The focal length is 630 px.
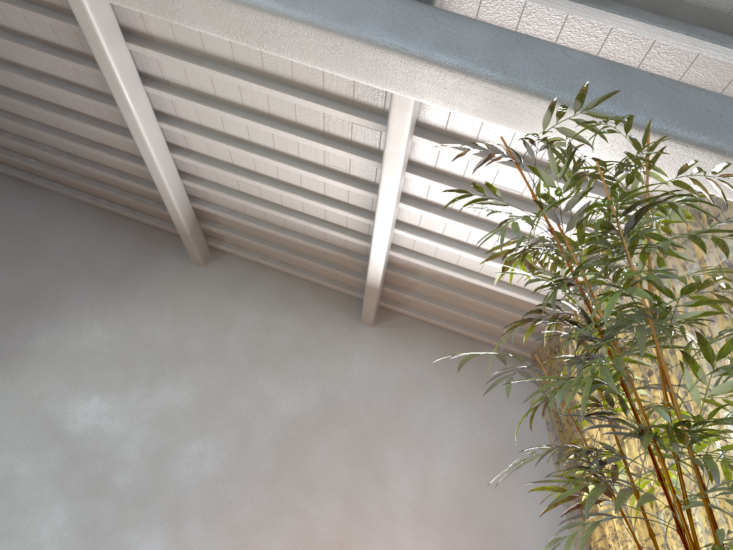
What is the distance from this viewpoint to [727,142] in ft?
8.49

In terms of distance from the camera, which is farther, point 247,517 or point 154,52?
point 247,517

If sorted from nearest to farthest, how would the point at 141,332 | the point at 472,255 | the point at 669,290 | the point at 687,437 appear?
the point at 687,437 < the point at 669,290 < the point at 472,255 < the point at 141,332

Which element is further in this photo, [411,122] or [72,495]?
[72,495]

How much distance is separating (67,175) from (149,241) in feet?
3.57

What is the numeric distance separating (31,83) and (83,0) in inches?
72.3

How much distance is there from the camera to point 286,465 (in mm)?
6318

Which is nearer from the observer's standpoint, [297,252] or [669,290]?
[669,290]

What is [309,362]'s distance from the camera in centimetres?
675

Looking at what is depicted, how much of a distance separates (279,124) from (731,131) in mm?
2885

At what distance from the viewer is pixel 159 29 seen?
13.3 ft

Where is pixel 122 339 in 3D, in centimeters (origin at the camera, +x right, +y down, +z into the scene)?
(-260, 68, 674)

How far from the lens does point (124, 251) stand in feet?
23.4

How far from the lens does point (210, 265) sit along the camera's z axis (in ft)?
23.4

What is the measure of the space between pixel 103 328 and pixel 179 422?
1.34m

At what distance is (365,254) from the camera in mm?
5997

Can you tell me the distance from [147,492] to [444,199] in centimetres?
407

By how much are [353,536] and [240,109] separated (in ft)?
13.4

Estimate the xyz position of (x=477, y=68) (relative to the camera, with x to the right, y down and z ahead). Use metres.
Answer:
(0.47, -0.87, 2.68)

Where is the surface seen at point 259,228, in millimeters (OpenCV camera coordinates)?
(-1032, -452, 6124)

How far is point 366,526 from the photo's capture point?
6.14 metres

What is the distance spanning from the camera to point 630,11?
2785mm

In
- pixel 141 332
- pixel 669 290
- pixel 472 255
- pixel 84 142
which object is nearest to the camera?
pixel 669 290
